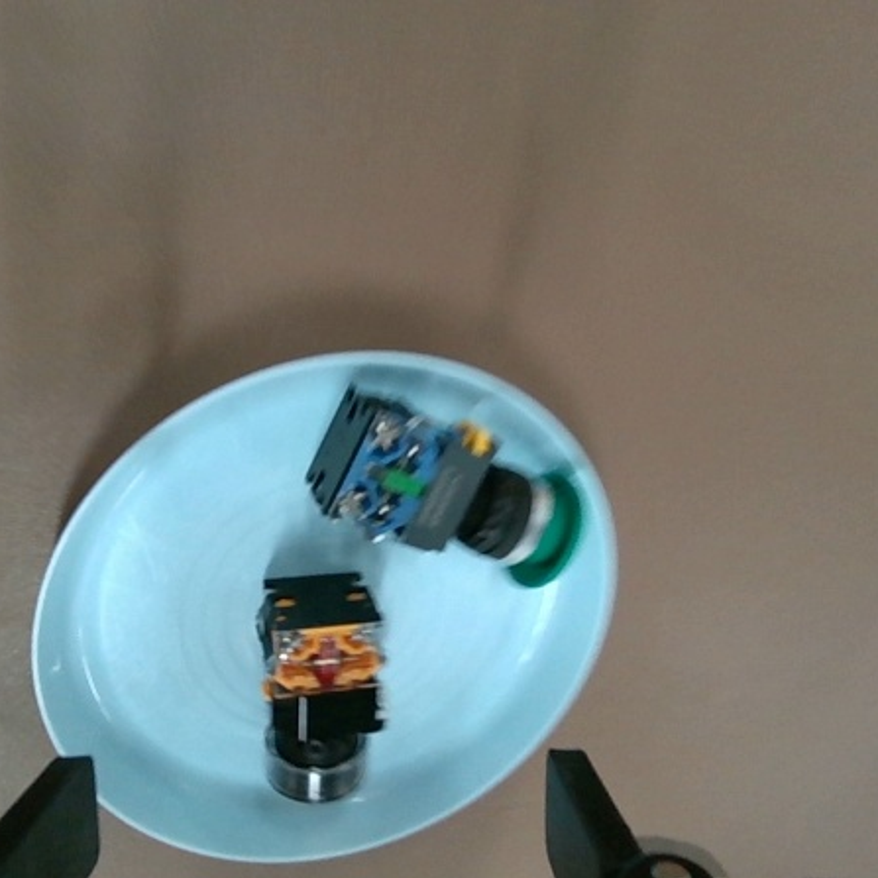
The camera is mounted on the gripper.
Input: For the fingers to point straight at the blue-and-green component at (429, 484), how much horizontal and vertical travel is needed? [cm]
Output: right 2.5, up 5.7
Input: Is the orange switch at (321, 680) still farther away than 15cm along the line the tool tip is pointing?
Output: nope
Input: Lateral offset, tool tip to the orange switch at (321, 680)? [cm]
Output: left 0.5
